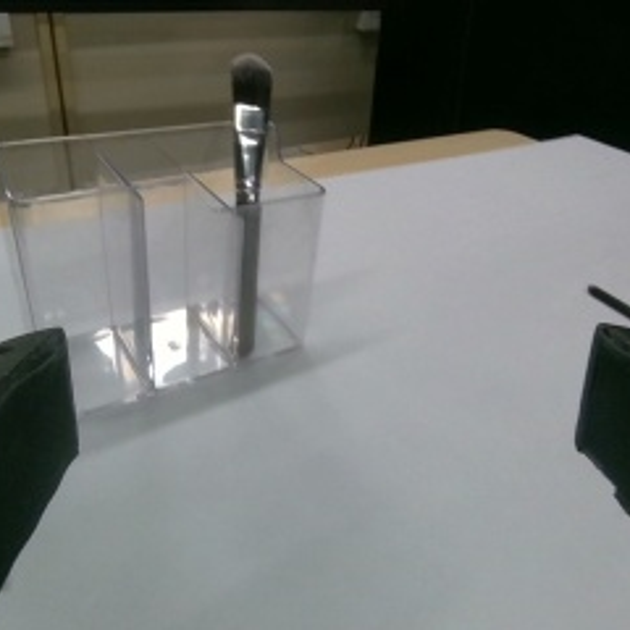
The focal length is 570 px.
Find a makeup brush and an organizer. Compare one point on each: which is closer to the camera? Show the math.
Makeup brush: pixel (253, 80), depth ≈ 26.4 cm
Organizer: pixel (116, 200), depth ≈ 19.9 cm
Comparison: 19.9 < 26.4
Closer to the camera: organizer
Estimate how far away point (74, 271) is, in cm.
20.7
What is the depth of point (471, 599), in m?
0.19
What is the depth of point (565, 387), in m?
0.28
